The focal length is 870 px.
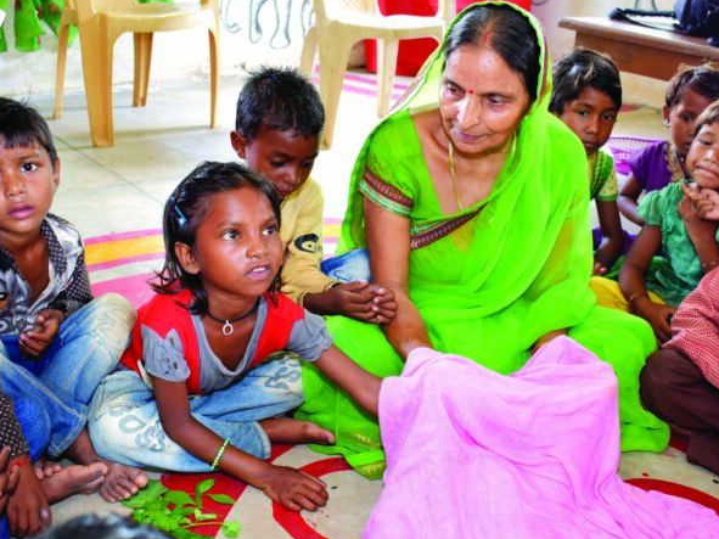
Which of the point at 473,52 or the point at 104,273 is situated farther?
the point at 104,273

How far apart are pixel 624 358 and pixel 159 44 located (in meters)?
4.78

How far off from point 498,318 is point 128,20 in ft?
10.4

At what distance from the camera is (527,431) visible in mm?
1933

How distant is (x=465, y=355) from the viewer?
2.34 meters

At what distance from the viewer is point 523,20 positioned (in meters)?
2.15

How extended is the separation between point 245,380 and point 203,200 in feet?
1.81

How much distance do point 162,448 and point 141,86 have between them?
13.2 feet

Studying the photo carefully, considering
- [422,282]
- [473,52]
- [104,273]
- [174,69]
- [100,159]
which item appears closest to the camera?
[473,52]

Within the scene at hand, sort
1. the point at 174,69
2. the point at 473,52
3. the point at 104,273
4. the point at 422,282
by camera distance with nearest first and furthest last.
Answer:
1. the point at 473,52
2. the point at 422,282
3. the point at 104,273
4. the point at 174,69

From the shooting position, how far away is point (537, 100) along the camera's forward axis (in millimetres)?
2231

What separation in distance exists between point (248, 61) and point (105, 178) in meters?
2.83

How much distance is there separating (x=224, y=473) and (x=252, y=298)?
0.45 m

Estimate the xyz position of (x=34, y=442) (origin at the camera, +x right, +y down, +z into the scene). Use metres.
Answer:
(-0.75, 0.40, 2.00)

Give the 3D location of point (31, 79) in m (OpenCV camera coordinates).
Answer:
(-2.10, -1.21, 5.55)

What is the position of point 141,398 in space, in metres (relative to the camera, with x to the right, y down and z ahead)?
(-0.54, 0.32, 2.13)

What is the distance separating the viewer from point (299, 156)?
2.48 meters

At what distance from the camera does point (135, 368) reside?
86.9 inches

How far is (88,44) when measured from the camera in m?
4.68

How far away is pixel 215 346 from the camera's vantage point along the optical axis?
2.08m

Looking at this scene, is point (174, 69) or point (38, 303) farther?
point (174, 69)

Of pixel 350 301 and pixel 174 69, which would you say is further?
pixel 174 69

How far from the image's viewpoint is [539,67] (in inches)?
84.3
